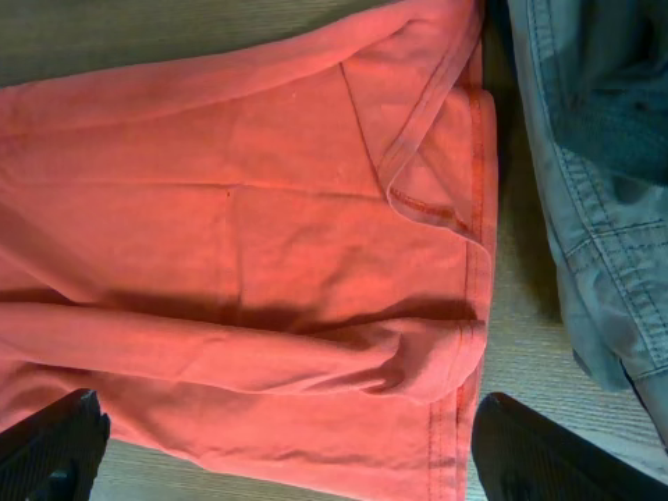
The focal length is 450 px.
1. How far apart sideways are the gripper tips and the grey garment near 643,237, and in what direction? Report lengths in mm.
Around 154 mm to the right.
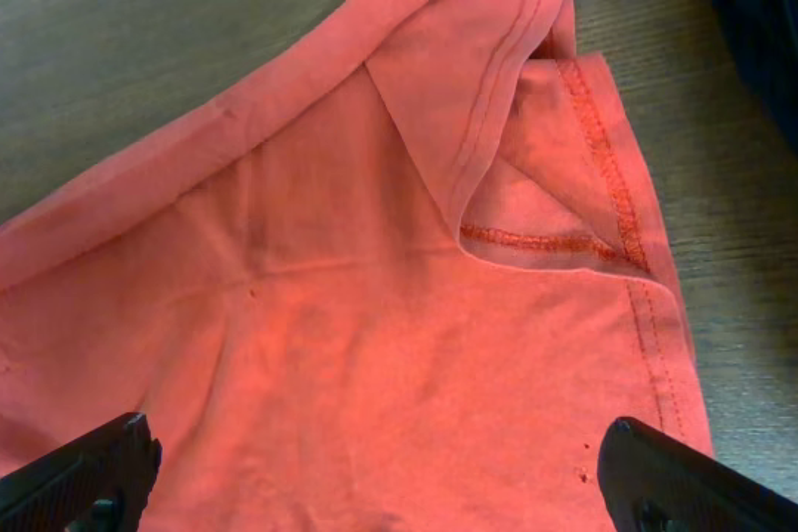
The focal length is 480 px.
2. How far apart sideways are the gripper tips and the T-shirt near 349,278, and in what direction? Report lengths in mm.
Around 12 mm to the left.
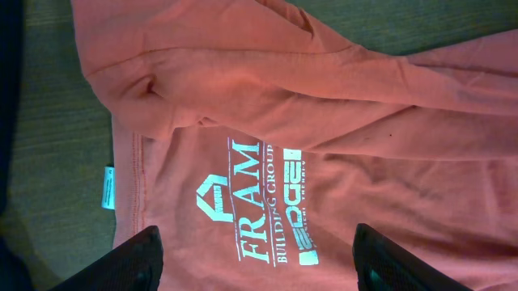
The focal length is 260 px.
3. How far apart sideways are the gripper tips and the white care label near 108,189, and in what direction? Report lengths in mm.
Around 122 mm to the left.
